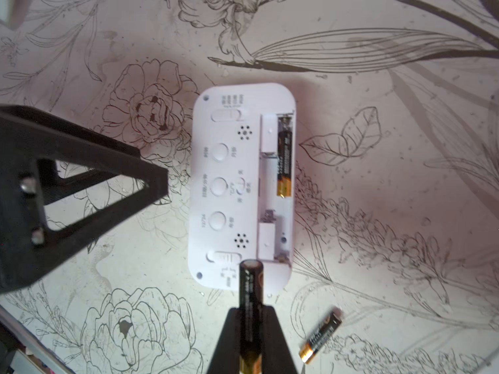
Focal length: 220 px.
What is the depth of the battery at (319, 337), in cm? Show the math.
Physical span ≈ 4.8 cm
Opposite edges: (301, 359), (341, 311)
Apparent span = sqrt((341 - 301)^2 + (359 - 311)^2) = 62 px
Depth = focal length * physical span / apparent span = 220 * 4.8 / 62 = 17.0 cm
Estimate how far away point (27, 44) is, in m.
0.258
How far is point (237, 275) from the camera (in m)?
0.154
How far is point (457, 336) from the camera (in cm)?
16.8
